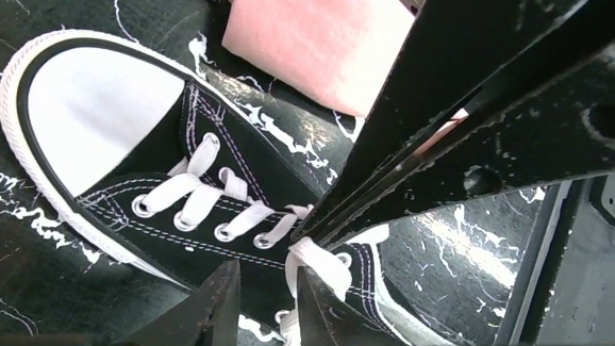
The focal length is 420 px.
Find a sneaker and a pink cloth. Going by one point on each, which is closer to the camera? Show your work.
Sneaker: at (143, 158), depth: about 16.4 cm
Pink cloth: at (322, 26), depth: about 22.2 cm
Comparison: 16.4 < 22.2
Closer: sneaker
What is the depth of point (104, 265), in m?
0.20
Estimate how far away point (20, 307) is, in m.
0.18
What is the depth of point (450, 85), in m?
0.09
